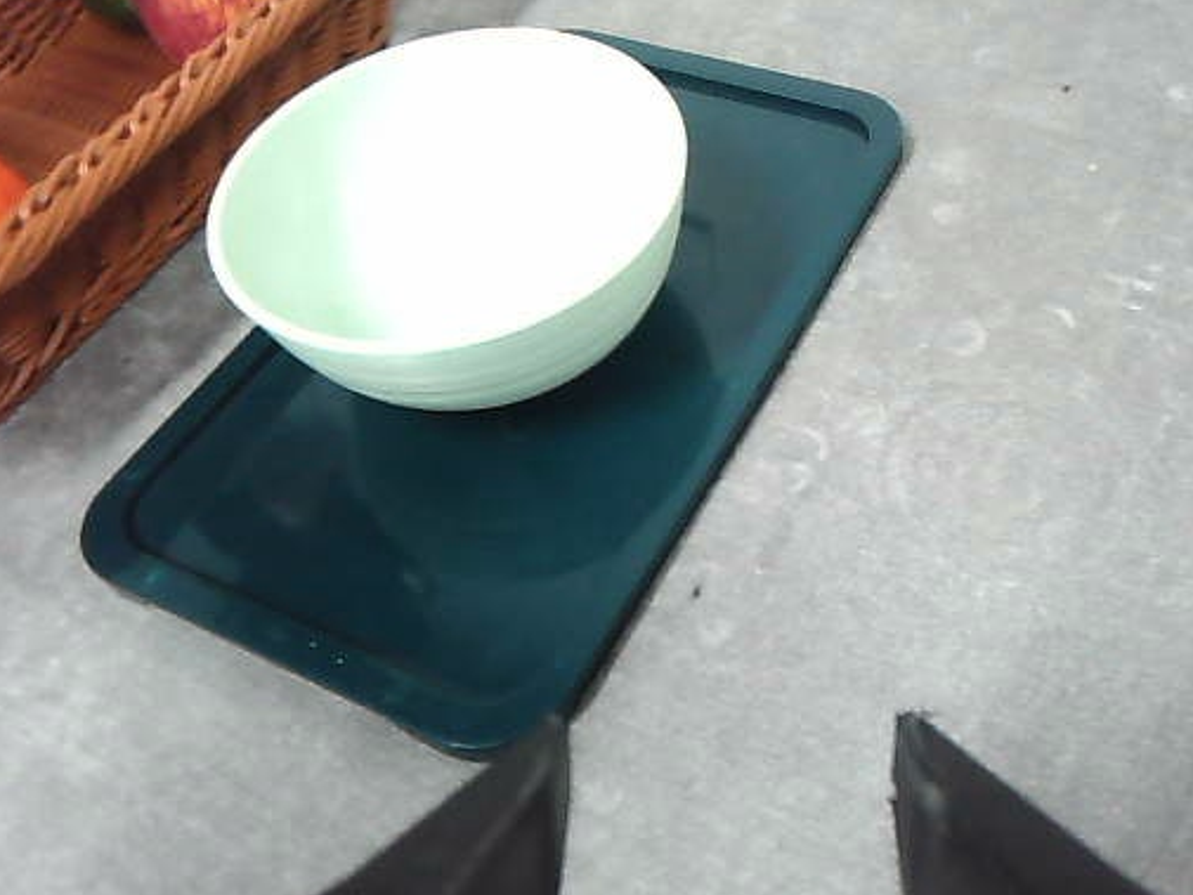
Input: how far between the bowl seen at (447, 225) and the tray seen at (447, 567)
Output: 0.118m
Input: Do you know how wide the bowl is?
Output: 0.129m
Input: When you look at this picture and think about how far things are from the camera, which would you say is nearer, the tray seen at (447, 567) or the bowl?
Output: the tray
